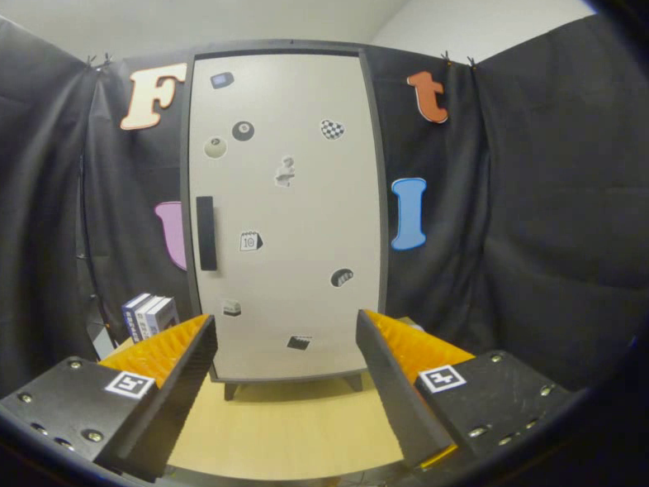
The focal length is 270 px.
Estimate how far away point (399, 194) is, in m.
1.031
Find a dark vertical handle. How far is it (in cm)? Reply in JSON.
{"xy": [206, 232], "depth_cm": 47.6}
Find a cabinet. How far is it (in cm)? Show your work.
Pixel: (286, 217)
Opposite edges: (189, 219), (381, 209)
Apparent size = sqrt((381 - 189)^2 + (219 - 209)^2) = 192 px
Physical size ≈ 37.1 cm
Distance = focal length * physical size / apparent size = 270 * 37.1 / 192 = 52.2 cm
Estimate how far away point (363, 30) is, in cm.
190.0
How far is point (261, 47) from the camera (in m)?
0.501
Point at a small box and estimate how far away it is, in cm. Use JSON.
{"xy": [149, 315], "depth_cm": 65.5}
